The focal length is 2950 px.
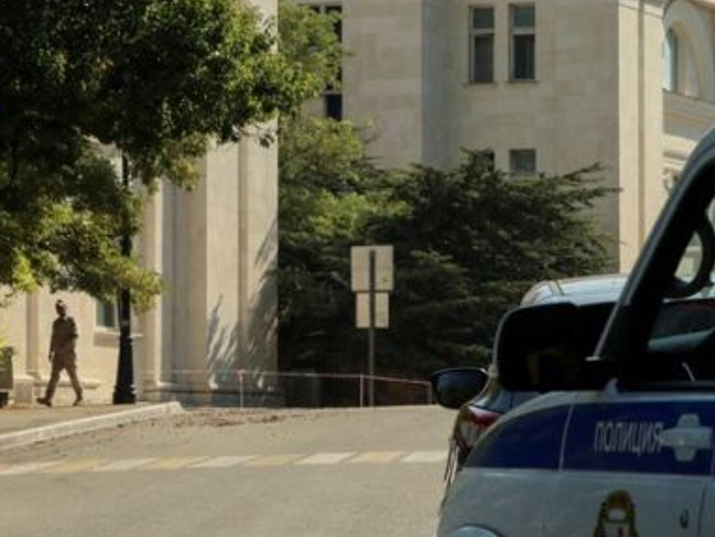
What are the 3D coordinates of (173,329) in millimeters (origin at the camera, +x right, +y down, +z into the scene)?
(-3958, 1313, 63564)

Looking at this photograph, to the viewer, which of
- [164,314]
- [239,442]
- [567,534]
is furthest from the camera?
[164,314]

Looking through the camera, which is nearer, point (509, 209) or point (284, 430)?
point (284, 430)

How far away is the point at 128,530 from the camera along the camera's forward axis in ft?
71.2

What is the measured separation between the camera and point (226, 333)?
213 feet

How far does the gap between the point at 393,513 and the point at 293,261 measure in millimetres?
46622

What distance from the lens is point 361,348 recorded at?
66.8m

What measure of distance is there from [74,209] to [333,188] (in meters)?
34.8

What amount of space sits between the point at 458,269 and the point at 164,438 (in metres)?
26.0

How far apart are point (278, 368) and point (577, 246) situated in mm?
7504

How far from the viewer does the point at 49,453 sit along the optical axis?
3559cm

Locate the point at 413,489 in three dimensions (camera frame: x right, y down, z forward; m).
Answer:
(0.49, 1.92, 25.65)

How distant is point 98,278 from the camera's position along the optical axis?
4062 cm

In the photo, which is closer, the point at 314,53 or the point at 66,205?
the point at 66,205

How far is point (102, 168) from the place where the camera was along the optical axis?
128ft

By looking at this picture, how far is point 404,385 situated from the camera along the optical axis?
64.1m

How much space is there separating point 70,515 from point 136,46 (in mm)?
13282

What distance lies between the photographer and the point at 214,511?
928 inches

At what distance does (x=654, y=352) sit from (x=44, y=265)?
3393 centimetres

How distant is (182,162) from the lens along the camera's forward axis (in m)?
41.4

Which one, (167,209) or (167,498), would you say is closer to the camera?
(167,498)

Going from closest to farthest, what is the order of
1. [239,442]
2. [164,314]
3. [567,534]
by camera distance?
[567,534], [239,442], [164,314]

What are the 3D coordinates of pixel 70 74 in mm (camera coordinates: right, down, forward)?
(-3436, -2325, 35363)
